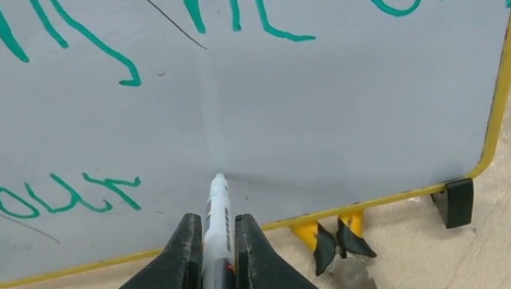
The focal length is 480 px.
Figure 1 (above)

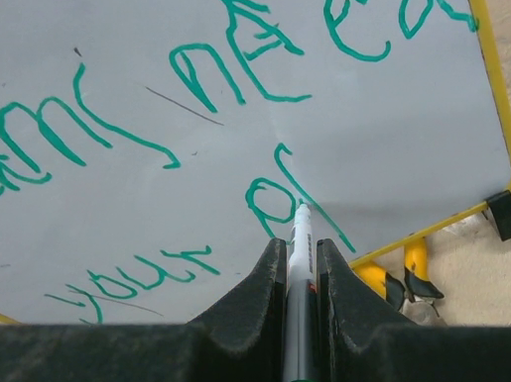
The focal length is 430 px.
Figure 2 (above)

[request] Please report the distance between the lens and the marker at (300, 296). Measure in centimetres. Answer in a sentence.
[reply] The marker at (300, 296) sits 11.2 centimeters from the camera.
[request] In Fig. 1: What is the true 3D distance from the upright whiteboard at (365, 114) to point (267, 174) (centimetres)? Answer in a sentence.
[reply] The actual distance between the upright whiteboard at (365, 114) and point (267, 174) is close to 5.3 centimeters.
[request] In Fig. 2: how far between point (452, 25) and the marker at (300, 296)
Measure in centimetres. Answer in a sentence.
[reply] The vector from point (452, 25) to the marker at (300, 296) has a length of 11.9 centimeters.
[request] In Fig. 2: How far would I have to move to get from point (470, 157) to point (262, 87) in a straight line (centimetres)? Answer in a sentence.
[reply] The estimated distance from point (262, 87) to point (470, 157) is 10.7 centimeters.
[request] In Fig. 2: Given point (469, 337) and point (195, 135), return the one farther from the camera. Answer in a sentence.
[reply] Measured from the camera, the farther of point (469, 337) and point (195, 135) is point (195, 135).
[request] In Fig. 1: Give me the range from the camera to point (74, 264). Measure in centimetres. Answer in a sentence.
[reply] Relative to the camera, point (74, 264) sits at a depth of 26.5 centimeters.
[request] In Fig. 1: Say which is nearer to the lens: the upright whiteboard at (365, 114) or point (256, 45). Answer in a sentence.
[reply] Of the upright whiteboard at (365, 114) and point (256, 45), nearest the camera position is point (256, 45).
